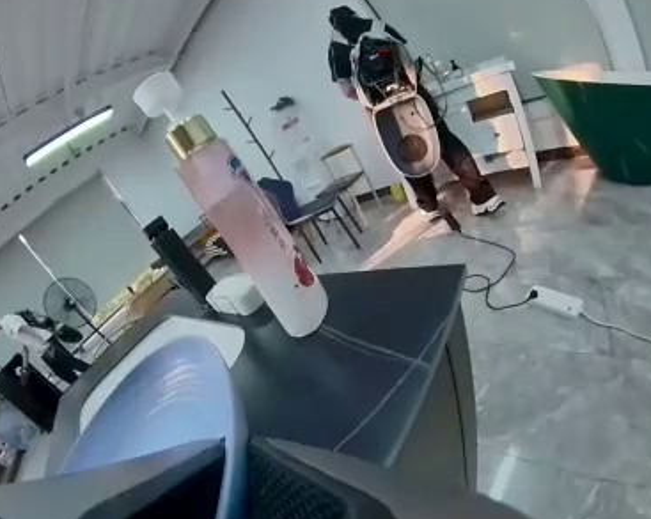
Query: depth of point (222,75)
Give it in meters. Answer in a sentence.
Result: Point (222,75) is at a depth of 2.75 meters.
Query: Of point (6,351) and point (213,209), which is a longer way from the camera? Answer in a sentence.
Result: Out of point (6,351) and point (213,209), the one further from the camera is point (6,351).
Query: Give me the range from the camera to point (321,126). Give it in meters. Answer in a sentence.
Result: The distance between the lens and point (321,126) is 2.70 meters.
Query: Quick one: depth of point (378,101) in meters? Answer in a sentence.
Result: In camera coordinates, point (378,101) has a depth of 1.59 meters.
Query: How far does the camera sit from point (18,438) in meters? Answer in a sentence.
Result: From the viewpoint of this photo, point (18,438) is 1.49 meters away.
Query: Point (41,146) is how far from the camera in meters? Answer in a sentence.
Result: Point (41,146) lies at roughly 1.74 meters from the camera.
